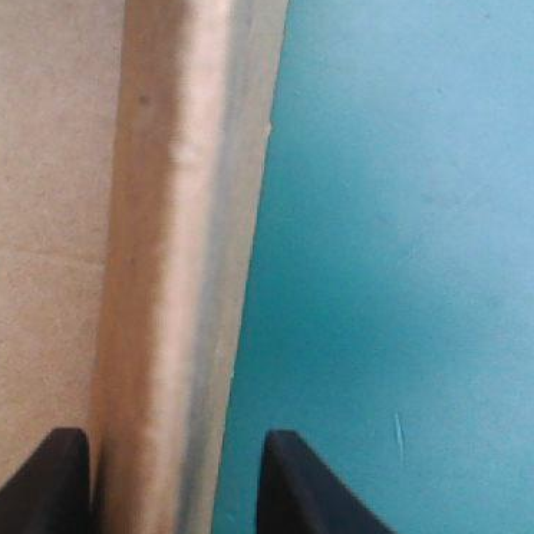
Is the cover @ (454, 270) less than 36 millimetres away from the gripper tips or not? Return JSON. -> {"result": false}
